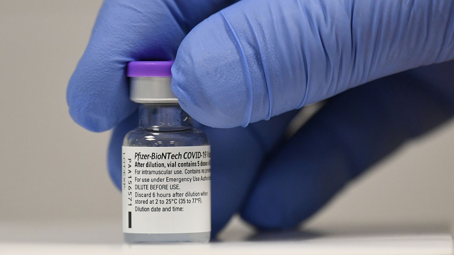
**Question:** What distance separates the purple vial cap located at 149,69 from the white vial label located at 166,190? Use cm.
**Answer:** Approximately 2.3 cm

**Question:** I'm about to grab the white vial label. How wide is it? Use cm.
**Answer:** Approximately 1.7 cm

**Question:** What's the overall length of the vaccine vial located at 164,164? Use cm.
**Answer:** Approximately 3.5 cm

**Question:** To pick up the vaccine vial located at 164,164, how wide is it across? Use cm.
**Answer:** Approximately 1.7 cm

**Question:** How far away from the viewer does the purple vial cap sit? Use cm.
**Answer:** Approximately 15.0 cm

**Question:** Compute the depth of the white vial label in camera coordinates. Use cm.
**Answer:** Approximately 15.1 cm

